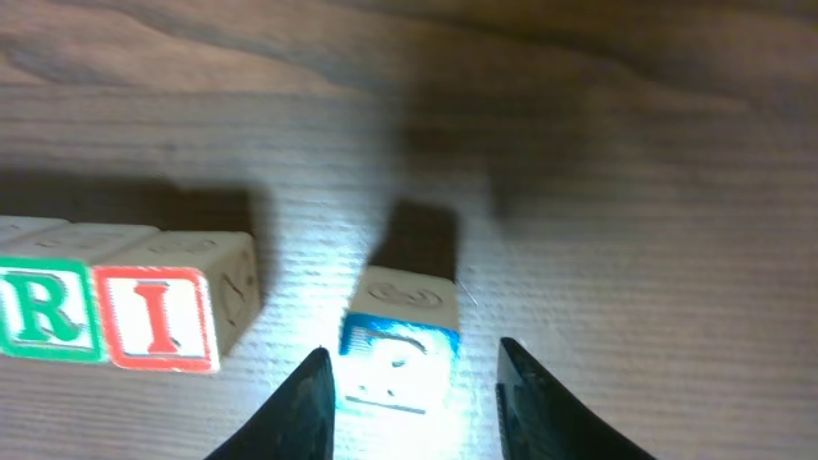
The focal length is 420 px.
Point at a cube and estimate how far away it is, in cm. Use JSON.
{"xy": [177, 285], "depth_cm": 10.2}
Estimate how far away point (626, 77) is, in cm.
11.1
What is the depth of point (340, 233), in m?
0.128
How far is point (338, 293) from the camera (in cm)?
13.3
